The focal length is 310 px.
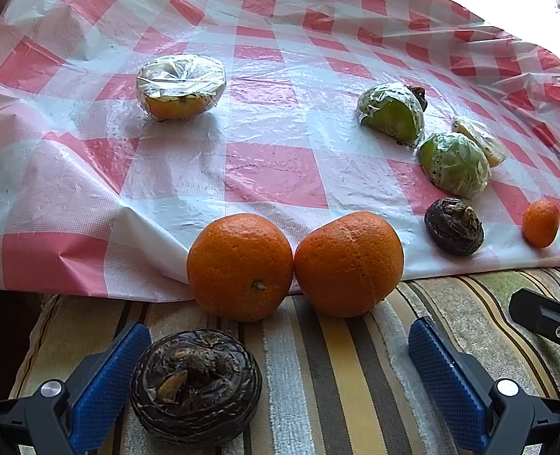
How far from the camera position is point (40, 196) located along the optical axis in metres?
0.105

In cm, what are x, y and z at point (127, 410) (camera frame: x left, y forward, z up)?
(5.0, 8.0, -5.9)

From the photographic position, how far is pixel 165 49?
0.299 meters

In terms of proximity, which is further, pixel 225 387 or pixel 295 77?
pixel 295 77

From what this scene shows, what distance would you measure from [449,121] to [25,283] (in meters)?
0.398

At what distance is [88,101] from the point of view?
8.08 inches

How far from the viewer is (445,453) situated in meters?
0.070

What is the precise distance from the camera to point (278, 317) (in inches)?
4.63

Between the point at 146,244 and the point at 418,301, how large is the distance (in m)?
0.120

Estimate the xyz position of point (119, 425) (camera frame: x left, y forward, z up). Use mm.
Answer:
(52, 75, -63)

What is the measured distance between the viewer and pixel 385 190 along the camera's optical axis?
19.3 cm

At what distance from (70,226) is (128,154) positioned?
84 millimetres

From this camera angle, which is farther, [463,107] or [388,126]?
[463,107]

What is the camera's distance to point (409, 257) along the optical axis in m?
0.157

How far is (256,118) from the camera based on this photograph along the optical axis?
0.221m

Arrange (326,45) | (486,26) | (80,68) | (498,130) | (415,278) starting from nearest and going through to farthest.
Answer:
(415,278) → (80,68) → (498,130) → (326,45) → (486,26)

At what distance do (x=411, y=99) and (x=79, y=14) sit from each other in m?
0.337

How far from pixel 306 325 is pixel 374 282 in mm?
30

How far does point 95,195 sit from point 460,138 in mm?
243

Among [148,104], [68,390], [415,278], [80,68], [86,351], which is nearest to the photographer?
[68,390]

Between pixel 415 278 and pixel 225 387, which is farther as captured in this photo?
pixel 415 278

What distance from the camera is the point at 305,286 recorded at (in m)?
0.113

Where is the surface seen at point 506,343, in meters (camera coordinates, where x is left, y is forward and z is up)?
(-0.100, 0.103, -0.050)
